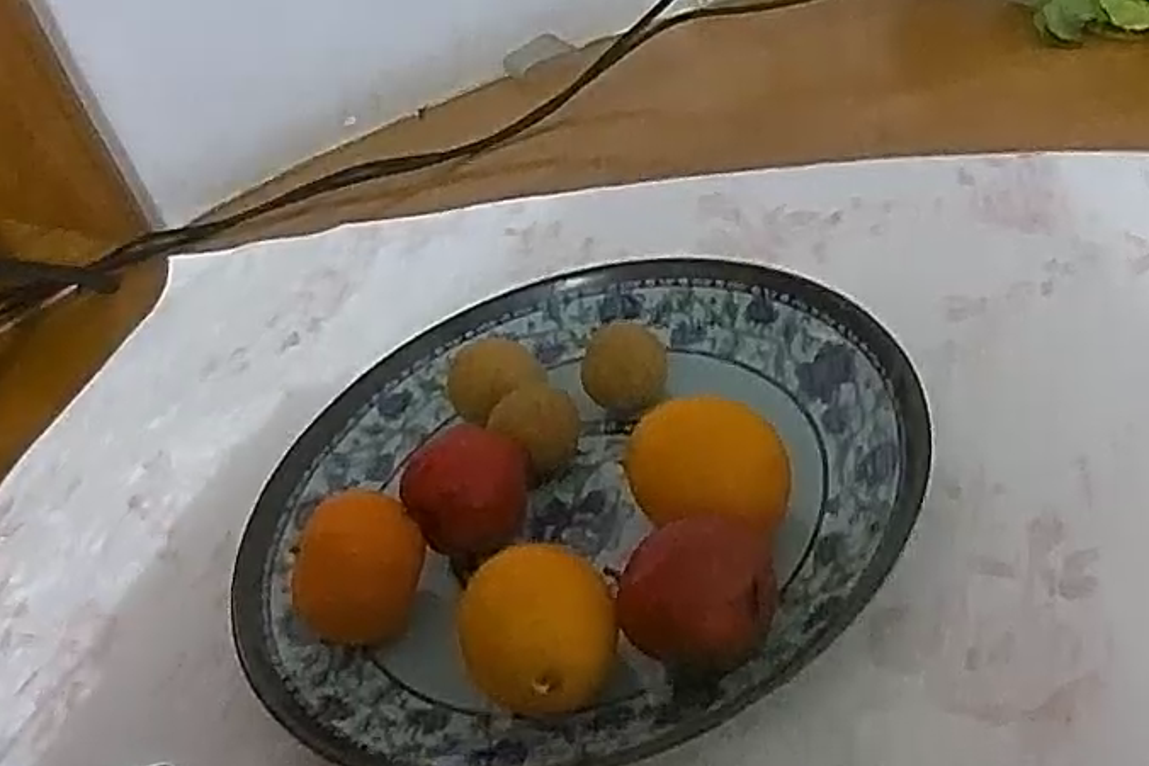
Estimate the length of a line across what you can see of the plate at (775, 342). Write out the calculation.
Physical span ≈ 17.2 cm
Edges: (251, 687), (907, 360)
Span in pixels = √((907 − 251)² + (687 − 360)²) = 733 px
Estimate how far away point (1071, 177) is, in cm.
31.0
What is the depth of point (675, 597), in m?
0.197
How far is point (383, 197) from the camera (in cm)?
46.2
